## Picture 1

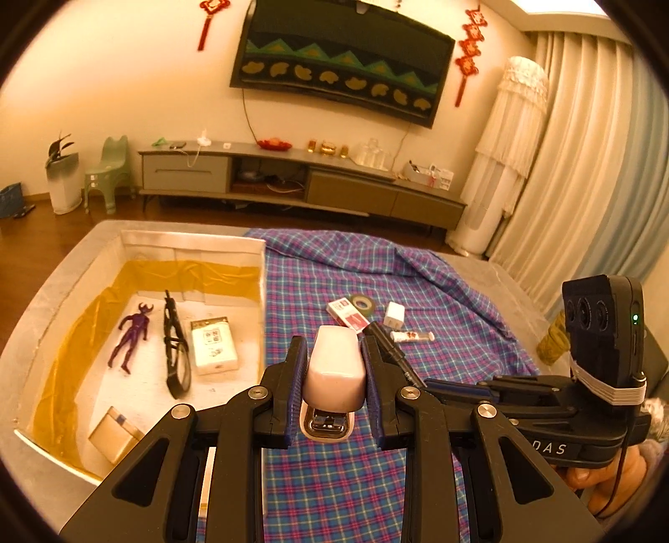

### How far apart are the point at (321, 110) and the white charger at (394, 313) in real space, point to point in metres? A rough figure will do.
1.62 metres.

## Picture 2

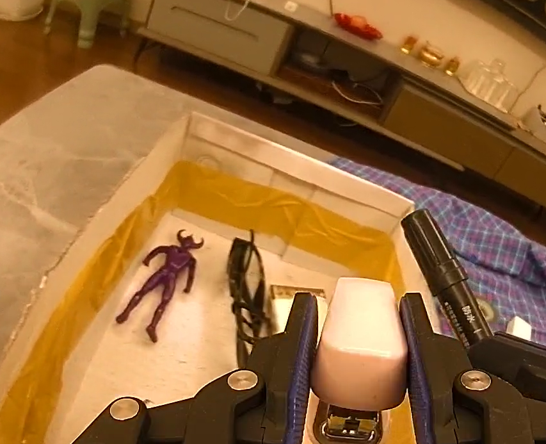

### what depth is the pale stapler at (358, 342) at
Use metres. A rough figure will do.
0.10 metres.

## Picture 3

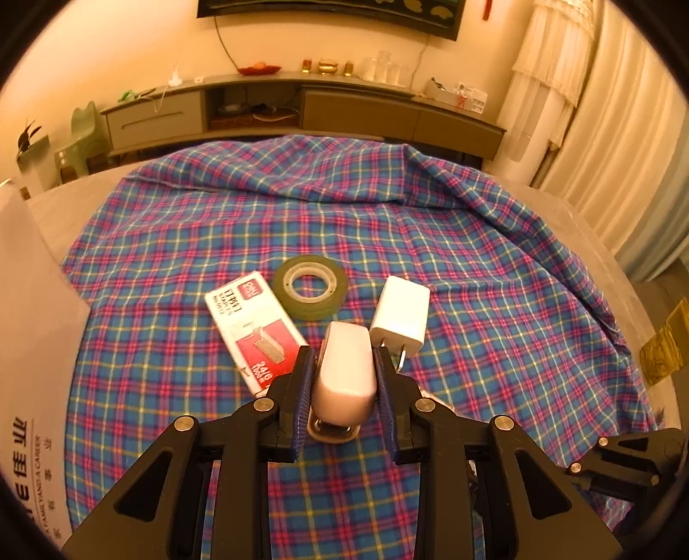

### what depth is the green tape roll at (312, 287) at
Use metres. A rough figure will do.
0.17 metres.

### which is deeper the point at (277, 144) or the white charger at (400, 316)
The point at (277, 144).

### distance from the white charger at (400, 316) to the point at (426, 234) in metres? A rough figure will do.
0.11 metres.

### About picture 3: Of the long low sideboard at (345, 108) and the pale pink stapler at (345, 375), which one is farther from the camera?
The long low sideboard.

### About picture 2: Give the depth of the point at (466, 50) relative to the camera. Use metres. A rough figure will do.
1.57 metres.

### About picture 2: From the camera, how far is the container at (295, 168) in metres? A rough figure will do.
0.34 metres.

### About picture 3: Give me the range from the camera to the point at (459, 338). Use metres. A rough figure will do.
0.17 metres.

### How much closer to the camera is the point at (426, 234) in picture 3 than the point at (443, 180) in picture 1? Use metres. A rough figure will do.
1.60 metres.

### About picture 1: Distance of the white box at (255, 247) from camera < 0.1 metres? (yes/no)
No.

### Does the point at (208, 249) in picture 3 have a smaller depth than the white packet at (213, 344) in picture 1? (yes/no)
Yes.

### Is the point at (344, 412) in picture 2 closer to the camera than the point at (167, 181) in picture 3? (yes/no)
Yes.

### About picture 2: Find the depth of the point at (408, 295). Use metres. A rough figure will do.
0.11 metres.

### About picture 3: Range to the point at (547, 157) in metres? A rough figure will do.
1.22 metres.

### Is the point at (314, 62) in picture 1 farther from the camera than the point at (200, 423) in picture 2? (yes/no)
Yes.

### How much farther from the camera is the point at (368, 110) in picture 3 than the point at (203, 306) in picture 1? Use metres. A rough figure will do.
0.71 metres.

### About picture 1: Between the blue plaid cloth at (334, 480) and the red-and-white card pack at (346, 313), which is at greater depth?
The red-and-white card pack.

